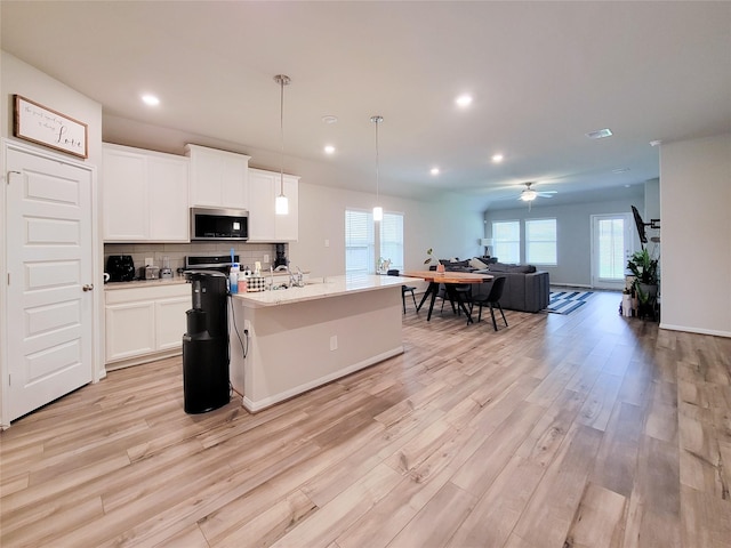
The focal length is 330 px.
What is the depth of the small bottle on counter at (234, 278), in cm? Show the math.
Edges: (235, 262), (232, 294)
Actual span ≈ 25.8 cm
Span in pixels = √((235 - 232)² + (294 - 262)²) = 32 px
Distance from the camera = focal length × actual span / span in pixels = 330 × 25.8 / 32 = 266.1 cm
